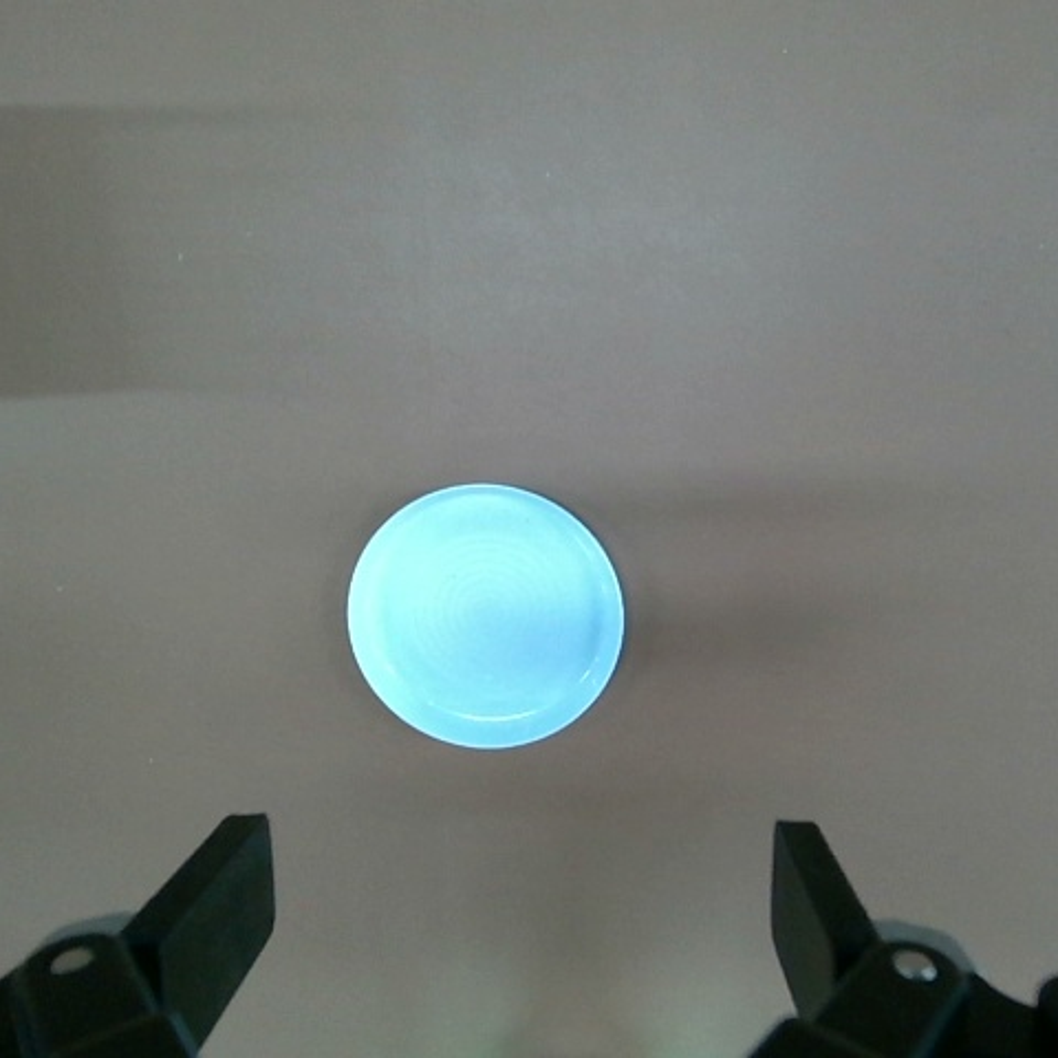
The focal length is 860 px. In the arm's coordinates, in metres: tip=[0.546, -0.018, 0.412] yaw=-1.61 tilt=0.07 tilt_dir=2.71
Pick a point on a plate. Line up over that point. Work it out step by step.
Plate: at (486, 616)
Going straight down, the gripper lands at: (582, 507)
Offset right in the image ≈ -0.067 m
Offset up in the image ≈ -0.075 m
Image right, in the arm's axes = (cos(yaw), sin(yaw)) = (cos(-1.61), sin(-1.61)) = (-0.039, -0.999)
Image up, in the arm's axes = (-sin(yaw), cos(yaw)) = (0.999, -0.039)
Move = offset right × image right + offset up × image up = -0.067 × (-0.039, -0.999) + (-0.075) × (0.999, -0.039) = (-0.072, 0.070) m
Target = tip + move = (0.546, -0.018) + (-0.072, 0.070) = (0.474, 0.052) m
Distance to move = √((-0.072)² + 0.070²) = 0.100 m
Lined up before the move (within 0.02 m)? 0.100 ≥ 0.02, so no
